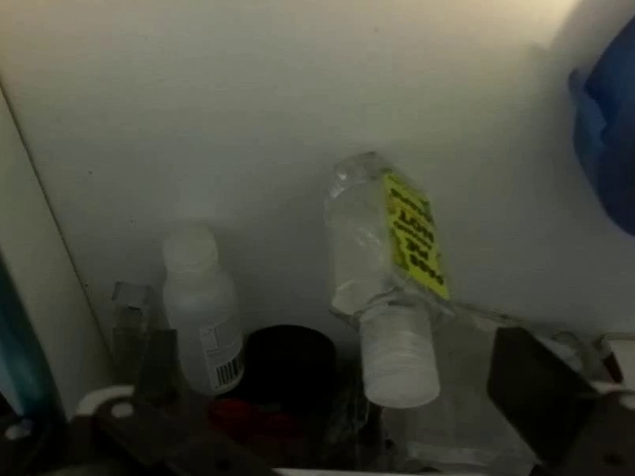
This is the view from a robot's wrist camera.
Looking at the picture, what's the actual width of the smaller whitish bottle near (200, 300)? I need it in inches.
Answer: 1.2 inches
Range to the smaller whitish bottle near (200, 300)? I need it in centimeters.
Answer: 24.9 centimeters
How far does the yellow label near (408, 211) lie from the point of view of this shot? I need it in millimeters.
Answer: 212 millimeters
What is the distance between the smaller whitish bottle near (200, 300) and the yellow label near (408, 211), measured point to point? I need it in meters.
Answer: 0.093 meters
